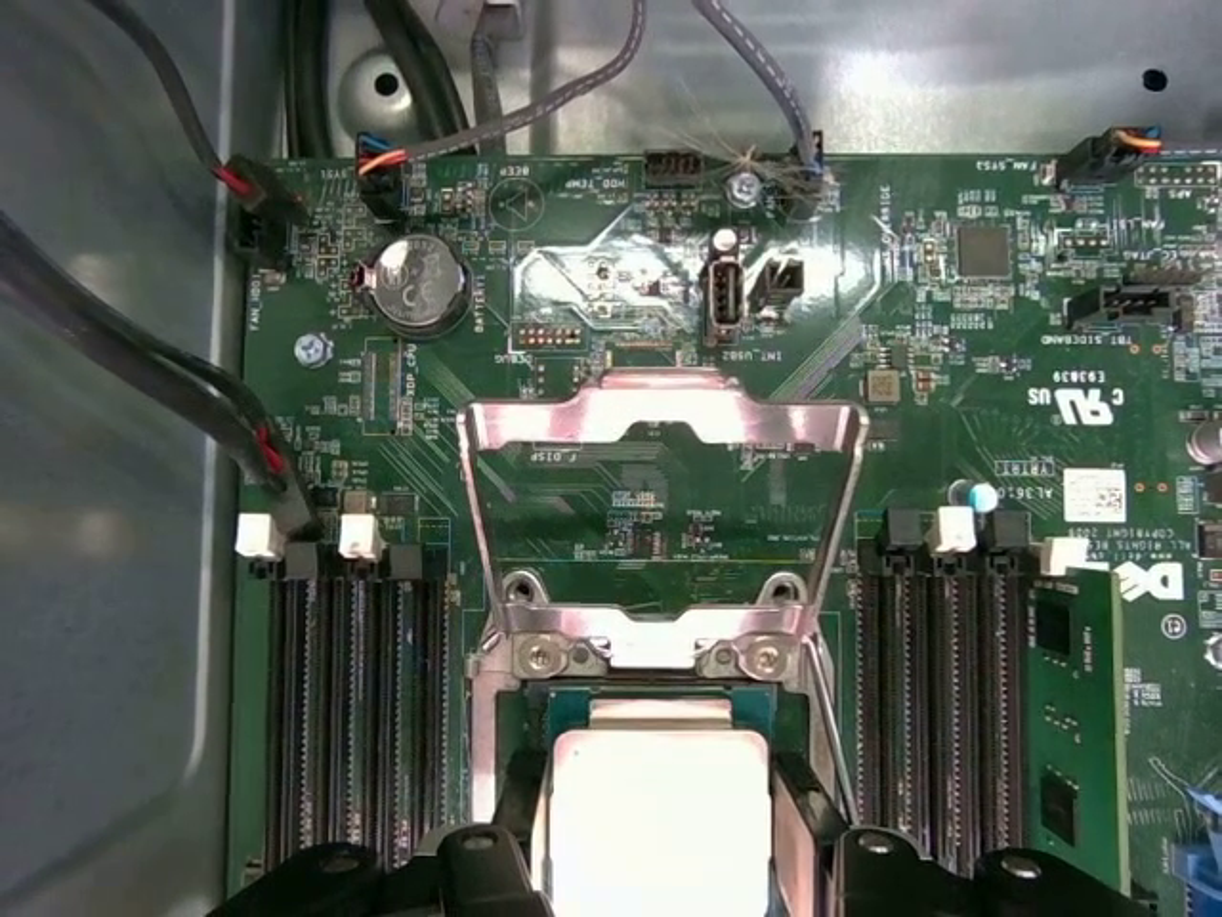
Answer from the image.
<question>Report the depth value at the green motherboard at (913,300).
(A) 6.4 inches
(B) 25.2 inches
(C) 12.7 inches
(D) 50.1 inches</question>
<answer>A</answer>
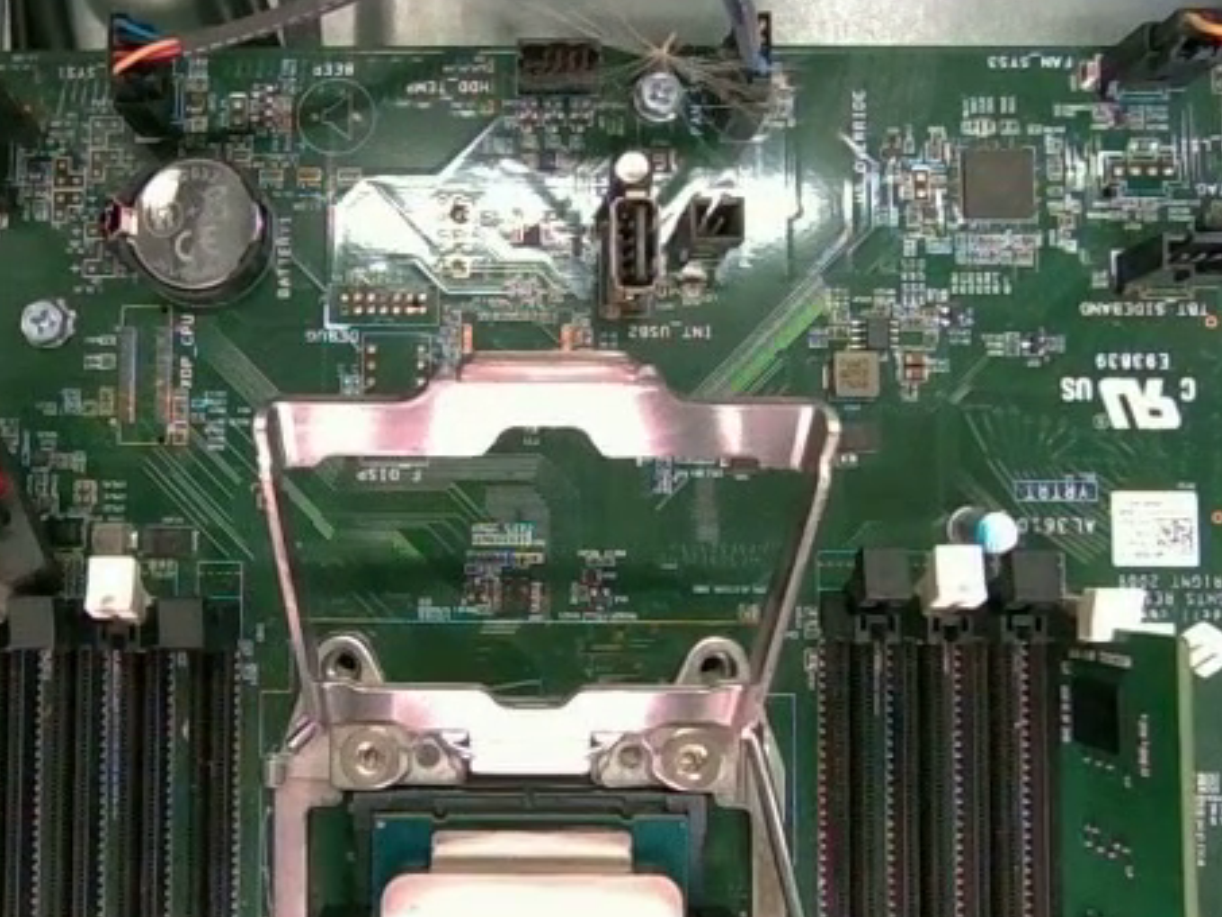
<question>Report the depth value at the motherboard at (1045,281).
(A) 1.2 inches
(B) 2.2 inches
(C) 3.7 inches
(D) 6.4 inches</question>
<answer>D</answer>
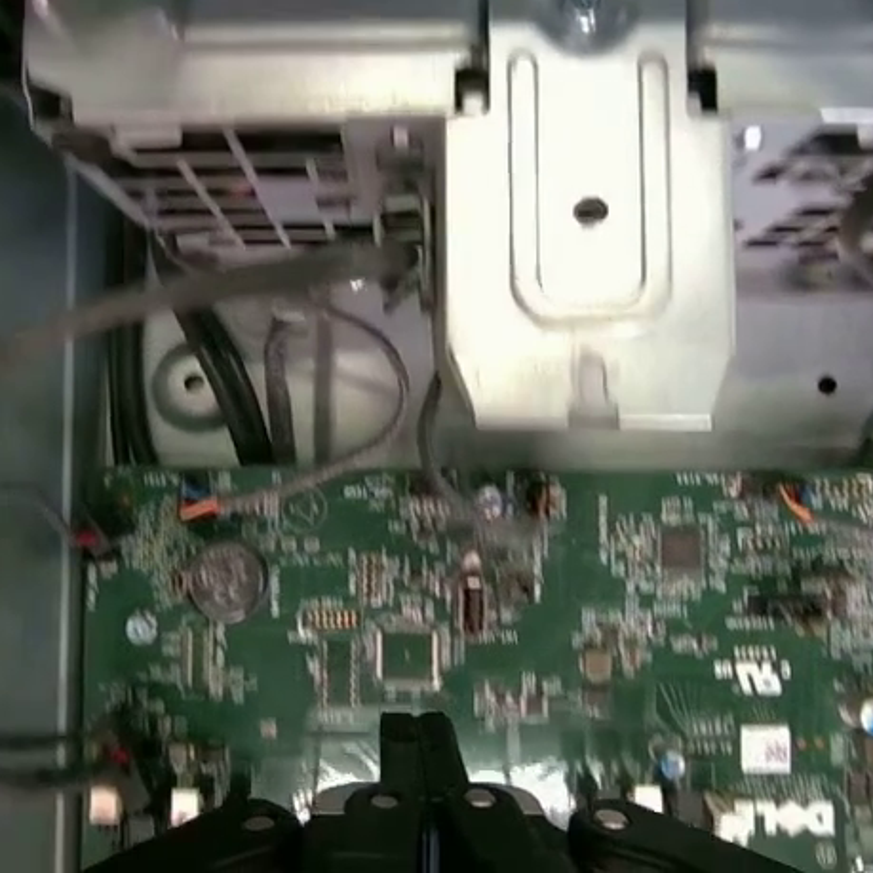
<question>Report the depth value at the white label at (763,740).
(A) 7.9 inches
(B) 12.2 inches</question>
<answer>A</answer>
